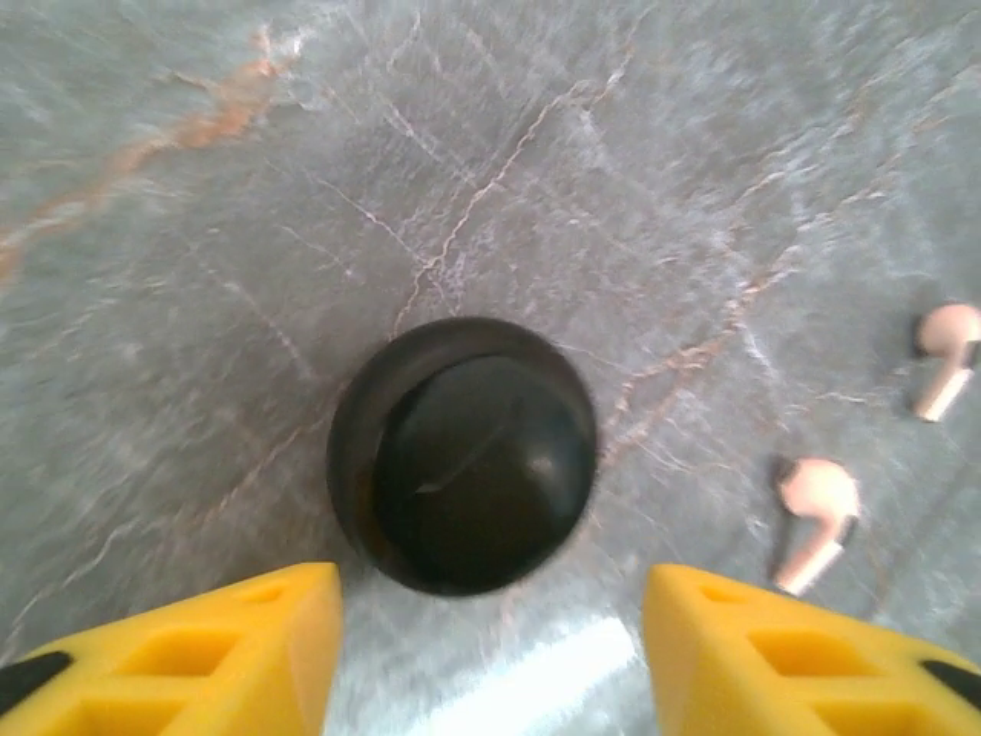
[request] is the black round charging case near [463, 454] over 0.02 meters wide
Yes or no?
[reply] yes
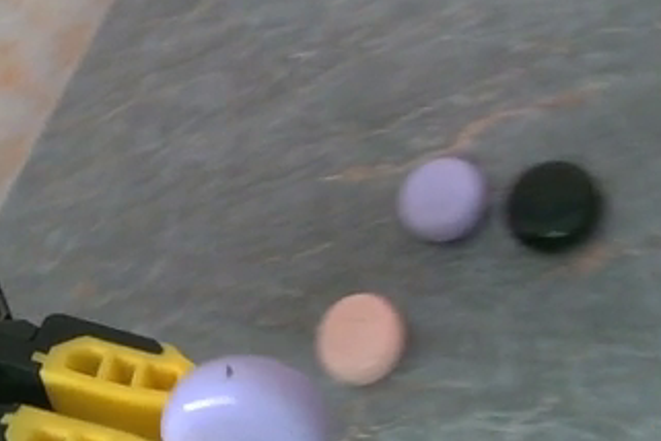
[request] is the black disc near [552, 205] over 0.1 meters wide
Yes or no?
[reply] no
